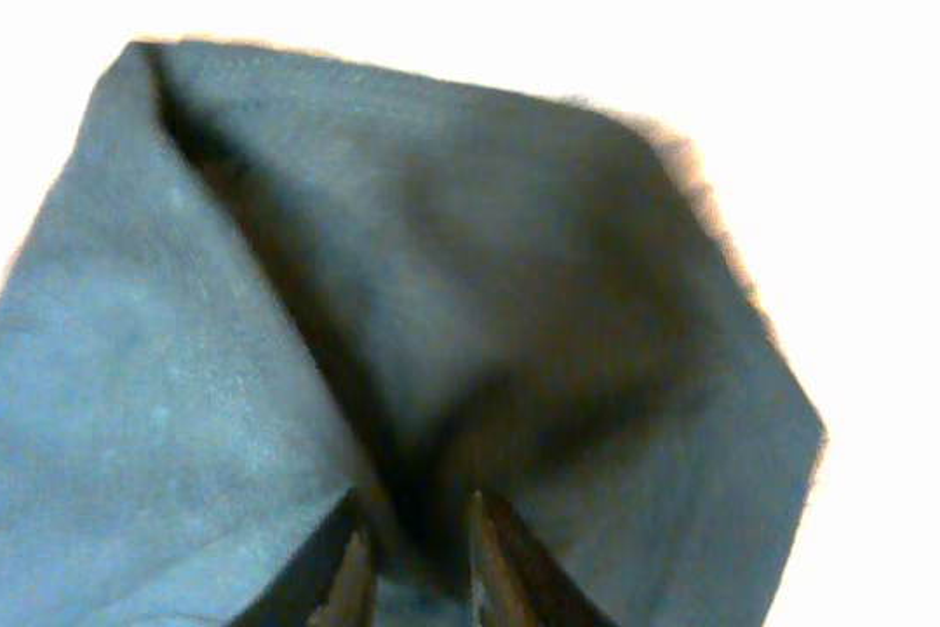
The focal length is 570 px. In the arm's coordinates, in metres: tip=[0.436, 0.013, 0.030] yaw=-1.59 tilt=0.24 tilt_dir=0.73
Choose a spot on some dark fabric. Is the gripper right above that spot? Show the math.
Dark fabric: at (543, 349)
Where the gripper would land: (448, 419)
Offset right in the image ≈ 0.022 m
Offset up in the image ≈ 0.016 m
Image right, in the arm's axes = (cos(yaw), sin(yaw)) = (cos(-1.59), sin(-1.59)) = (-0.019, -1.000)
Image up, in the arm's axes = (-sin(yaw), cos(yaw)) = (1.000, -0.019)
Move = offset right × image right + offset up × image up = 0.022 × (-0.019, -1.000) + 0.016 × (1.000, -0.019) = (0.016, -0.022) m
New position = tip + move = (0.436, 0.013) + (0.016, -0.022) = (0.452, -0.009) m
Distance to move = √(0.016² + (-0.022)²) = 0.027 m
Lined up (within 0.02 m)? 0.027 ≥ 0.02, so no
